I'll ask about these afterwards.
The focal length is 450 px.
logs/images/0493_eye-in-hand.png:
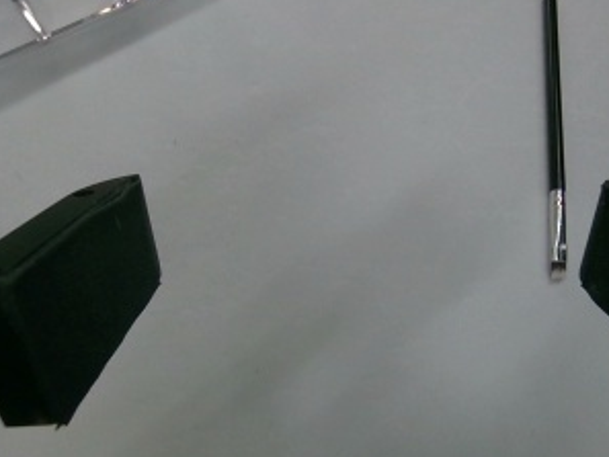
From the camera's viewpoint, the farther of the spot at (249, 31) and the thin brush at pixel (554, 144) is the spot at (249, 31).
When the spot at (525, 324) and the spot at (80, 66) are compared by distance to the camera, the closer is the spot at (525, 324).
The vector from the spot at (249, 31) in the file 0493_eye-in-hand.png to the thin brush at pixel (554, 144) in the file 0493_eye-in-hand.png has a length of 148 millimeters.
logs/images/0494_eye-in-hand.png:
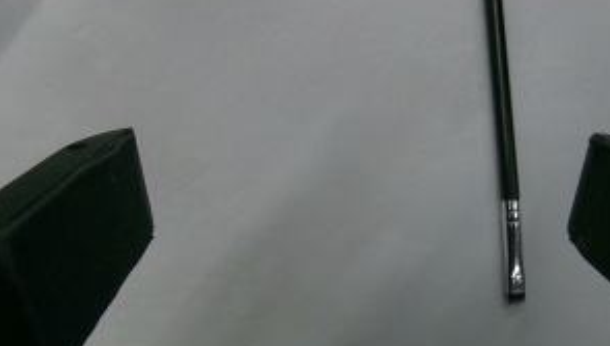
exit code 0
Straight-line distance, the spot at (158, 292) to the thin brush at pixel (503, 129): 131 millimeters.
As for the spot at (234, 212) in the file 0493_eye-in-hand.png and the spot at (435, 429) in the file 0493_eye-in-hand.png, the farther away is the spot at (234, 212) in the file 0493_eye-in-hand.png.
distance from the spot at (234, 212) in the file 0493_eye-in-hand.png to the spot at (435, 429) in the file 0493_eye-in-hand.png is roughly 107 millimeters
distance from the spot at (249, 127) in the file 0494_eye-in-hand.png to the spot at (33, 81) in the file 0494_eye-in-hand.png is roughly 80 millimeters
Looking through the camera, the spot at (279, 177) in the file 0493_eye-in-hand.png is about 182 millimeters away.
